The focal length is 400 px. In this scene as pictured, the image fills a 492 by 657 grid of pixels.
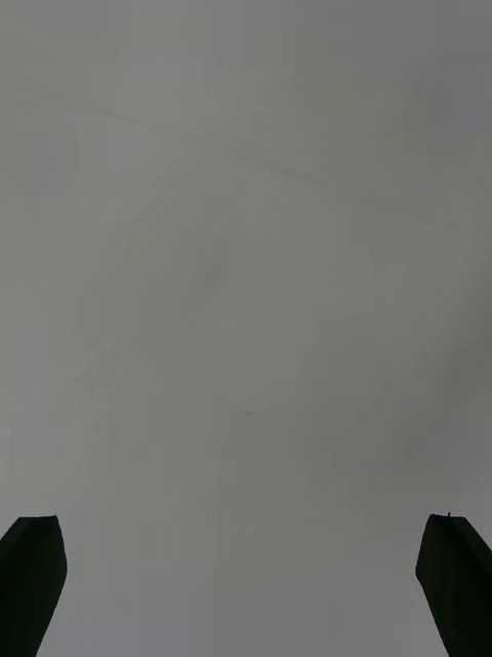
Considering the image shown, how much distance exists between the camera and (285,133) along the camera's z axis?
0.268 m

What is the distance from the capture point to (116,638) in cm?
25.4

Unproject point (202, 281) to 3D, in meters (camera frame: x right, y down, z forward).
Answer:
(-0.027, -0.031, 0.265)

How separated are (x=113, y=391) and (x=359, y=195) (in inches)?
8.13

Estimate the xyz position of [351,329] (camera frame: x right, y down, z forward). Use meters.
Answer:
(0.069, 0.000, 0.259)

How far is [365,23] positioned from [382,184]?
0.113 m

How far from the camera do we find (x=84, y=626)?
25.6cm

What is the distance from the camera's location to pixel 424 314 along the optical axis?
0.258 m

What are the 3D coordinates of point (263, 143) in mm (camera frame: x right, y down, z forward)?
(14, -124, 268)

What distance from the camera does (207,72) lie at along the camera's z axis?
0.894ft

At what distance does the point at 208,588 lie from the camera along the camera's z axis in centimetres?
25.4

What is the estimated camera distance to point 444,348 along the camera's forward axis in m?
0.256

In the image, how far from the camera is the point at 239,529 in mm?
255

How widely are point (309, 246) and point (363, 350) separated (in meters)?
0.076

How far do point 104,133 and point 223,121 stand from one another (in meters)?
0.083

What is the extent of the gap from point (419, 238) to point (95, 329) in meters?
0.220

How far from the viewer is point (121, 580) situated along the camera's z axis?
256mm

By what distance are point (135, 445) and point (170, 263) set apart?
121mm
